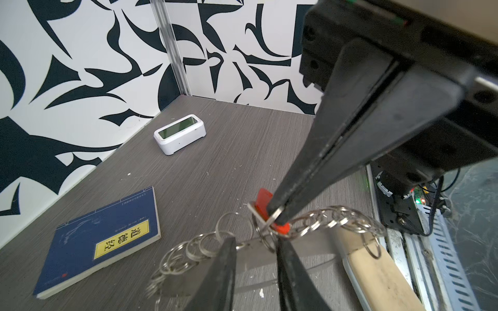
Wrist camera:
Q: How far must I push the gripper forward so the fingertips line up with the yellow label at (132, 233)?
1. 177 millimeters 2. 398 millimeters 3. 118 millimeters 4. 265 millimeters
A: 1.
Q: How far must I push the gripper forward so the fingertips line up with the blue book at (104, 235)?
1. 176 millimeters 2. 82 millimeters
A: 1.
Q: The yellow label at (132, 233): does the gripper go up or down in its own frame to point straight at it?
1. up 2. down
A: 2.
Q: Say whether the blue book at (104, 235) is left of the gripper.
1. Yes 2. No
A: 1.
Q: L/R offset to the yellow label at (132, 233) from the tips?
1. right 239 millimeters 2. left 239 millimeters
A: 2.
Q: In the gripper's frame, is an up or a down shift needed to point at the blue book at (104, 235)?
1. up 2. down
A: 2.
